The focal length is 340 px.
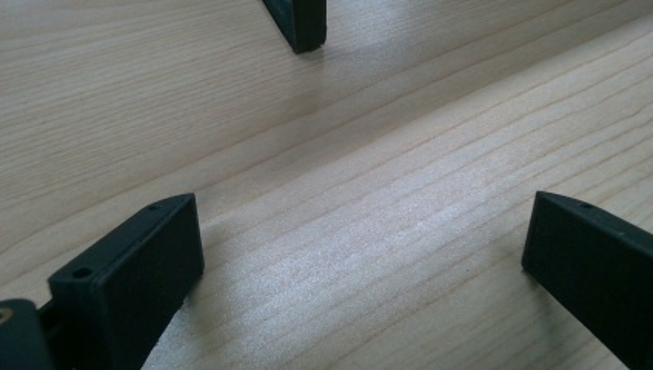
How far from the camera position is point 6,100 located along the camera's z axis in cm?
16.5

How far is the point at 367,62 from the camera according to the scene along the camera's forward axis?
175mm

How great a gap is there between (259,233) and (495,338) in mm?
94

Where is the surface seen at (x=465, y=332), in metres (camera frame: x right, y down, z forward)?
(0.049, 0.052, 0.117)

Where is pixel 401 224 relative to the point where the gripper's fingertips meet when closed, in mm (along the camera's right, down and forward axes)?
(20, 8, 21)

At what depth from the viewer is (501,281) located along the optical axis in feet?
0.409

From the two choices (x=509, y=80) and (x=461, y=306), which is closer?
(x=461, y=306)

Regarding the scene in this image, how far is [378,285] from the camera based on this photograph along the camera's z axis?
0.124 m

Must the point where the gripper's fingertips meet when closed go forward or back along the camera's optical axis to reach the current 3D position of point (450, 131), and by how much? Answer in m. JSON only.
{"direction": "forward", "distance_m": 0.041}

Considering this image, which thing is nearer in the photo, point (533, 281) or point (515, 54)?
point (533, 281)

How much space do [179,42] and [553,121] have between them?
0.643 ft

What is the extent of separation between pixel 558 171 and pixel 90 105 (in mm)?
217

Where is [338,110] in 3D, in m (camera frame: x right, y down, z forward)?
(0.005, -0.036, 0.161)

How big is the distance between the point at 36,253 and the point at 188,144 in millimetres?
67

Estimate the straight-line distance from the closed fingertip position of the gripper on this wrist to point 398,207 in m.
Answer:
0.032

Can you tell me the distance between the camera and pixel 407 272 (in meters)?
0.126

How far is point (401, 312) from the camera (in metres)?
0.120

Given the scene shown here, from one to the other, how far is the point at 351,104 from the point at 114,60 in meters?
0.129

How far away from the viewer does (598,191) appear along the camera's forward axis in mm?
129

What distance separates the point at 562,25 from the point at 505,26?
32 mm

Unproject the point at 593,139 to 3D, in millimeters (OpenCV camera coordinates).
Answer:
(123, -21, 153)

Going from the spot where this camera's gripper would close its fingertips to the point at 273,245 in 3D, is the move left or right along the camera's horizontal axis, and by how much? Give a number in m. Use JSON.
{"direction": "left", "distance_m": 0.031}

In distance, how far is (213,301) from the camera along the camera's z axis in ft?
0.331

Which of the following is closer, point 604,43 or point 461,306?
point 461,306

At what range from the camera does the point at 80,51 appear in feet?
0.591
